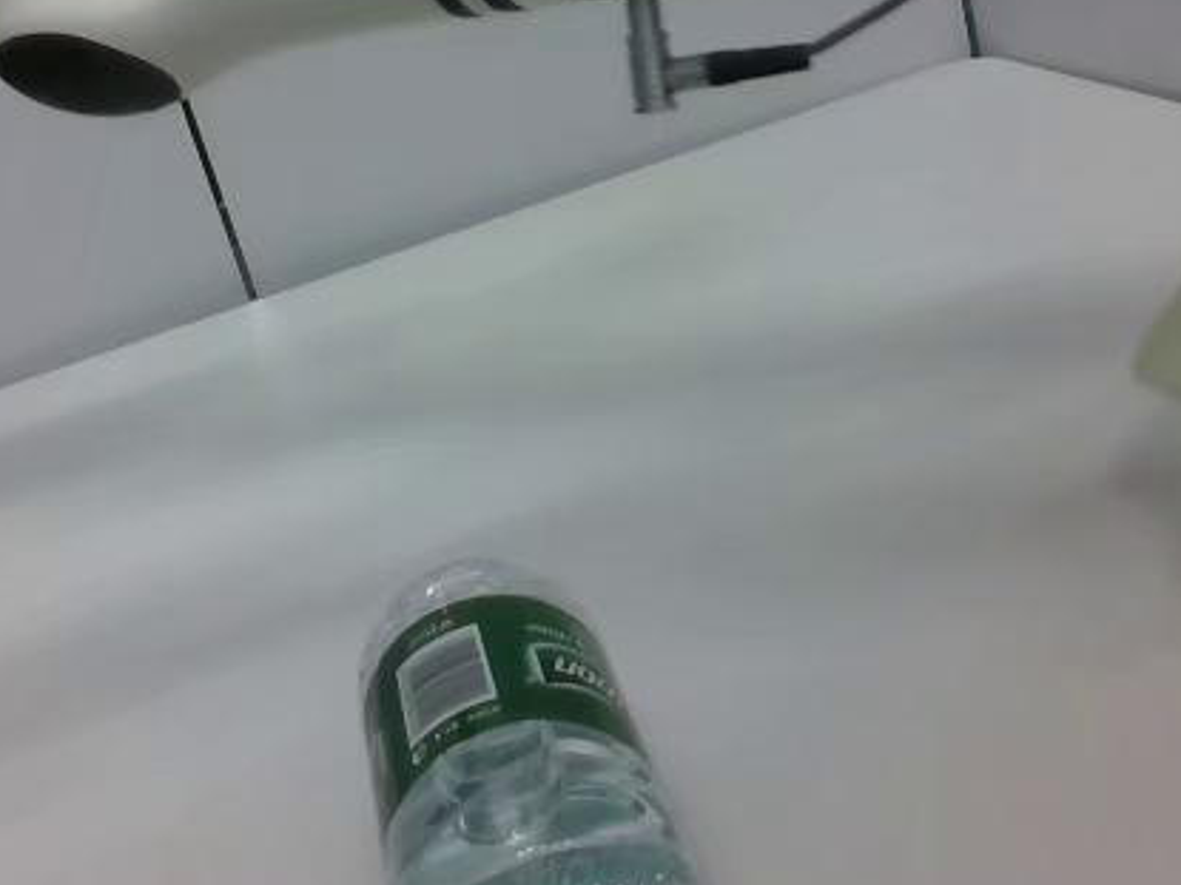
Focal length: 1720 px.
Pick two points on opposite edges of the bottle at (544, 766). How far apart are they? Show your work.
True size ≈ 5.7 cm
Opposite edges: (376, 790), (644, 753)
Size in pixels = √((644 − 376)² + (790 − 753)²) = 271 px
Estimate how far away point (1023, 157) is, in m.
0.757
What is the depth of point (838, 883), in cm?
36.8
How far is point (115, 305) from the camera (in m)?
0.849
